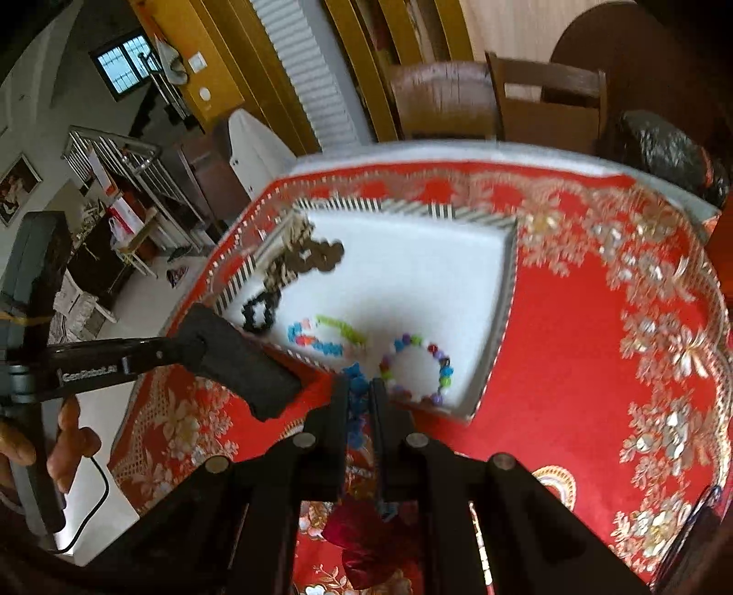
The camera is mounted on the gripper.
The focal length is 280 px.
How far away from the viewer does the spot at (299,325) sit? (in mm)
317

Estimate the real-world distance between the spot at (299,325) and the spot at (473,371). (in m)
0.193

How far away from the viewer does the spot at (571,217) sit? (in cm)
28.6

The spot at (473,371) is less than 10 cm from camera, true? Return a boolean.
false

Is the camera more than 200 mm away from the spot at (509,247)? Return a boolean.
true

